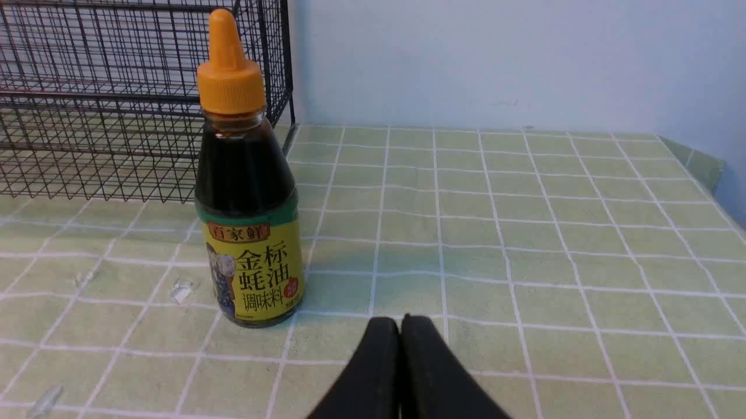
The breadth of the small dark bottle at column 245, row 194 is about 4.5 cm.
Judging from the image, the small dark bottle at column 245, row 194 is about 16.6 cm long.
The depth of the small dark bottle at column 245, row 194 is 26.9 cm.
